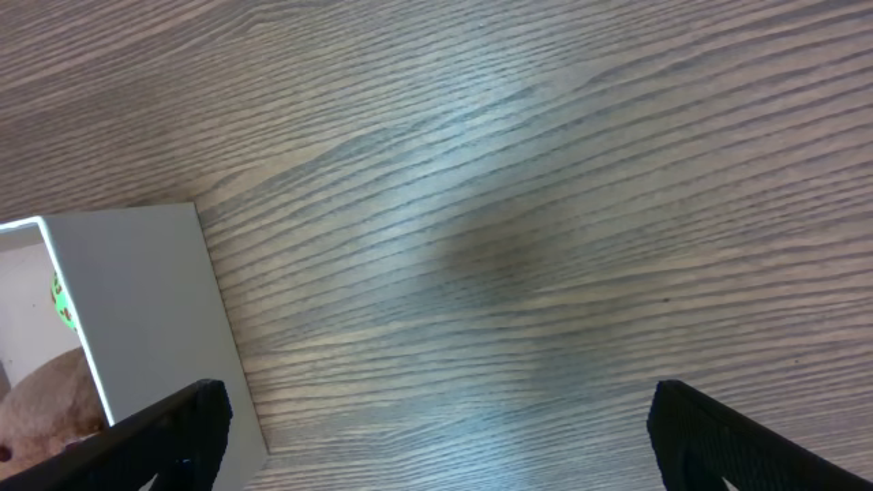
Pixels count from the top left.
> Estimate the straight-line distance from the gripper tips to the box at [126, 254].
It's 206 millimeters.
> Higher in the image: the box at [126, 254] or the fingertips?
In the image, the box at [126, 254] appears higher than the fingertips.
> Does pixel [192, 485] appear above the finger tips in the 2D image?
No.
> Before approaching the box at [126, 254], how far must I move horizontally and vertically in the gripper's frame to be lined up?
Go 158 millimeters to the left and 27 millimeters down.
